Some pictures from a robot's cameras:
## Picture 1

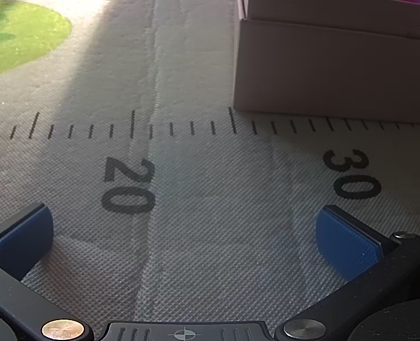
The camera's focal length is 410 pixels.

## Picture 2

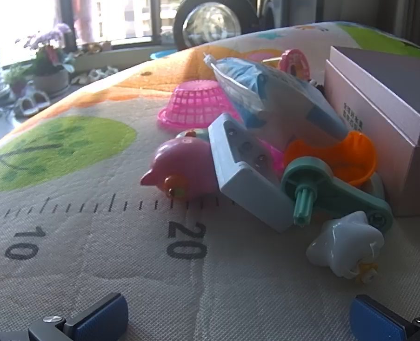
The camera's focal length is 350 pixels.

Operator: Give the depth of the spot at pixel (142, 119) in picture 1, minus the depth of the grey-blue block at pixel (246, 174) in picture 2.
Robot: 3 cm.
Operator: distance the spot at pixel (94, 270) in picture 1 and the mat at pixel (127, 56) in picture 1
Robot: Approx. 14 cm.
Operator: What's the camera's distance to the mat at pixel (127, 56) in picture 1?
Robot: Approx. 22 cm.
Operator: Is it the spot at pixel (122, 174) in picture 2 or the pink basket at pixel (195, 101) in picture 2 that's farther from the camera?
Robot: The pink basket at pixel (195, 101) in picture 2.
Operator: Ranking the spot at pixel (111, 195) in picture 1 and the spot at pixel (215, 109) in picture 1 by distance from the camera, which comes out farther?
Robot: The spot at pixel (215, 109) in picture 1.
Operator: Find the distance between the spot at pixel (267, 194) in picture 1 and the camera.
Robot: Approx. 16 cm.
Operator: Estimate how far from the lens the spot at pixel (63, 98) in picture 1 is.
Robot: Approx. 19 cm.
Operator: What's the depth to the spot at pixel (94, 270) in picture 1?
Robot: Approx. 13 cm.
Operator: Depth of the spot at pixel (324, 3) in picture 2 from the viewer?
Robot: Approx. 79 cm.
